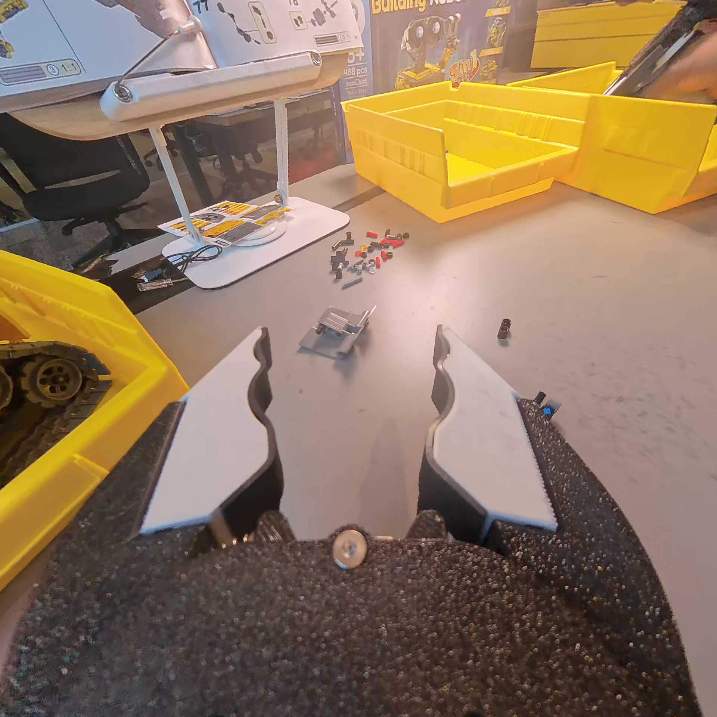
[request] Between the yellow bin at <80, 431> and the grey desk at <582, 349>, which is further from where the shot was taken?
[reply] grey desk
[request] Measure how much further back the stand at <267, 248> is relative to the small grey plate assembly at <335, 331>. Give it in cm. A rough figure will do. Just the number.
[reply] 11
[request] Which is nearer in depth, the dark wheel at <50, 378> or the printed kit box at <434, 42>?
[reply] dark wheel
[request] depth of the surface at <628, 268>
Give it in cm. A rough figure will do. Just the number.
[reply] 29
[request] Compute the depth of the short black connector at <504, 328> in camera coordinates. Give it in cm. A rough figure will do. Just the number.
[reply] 25
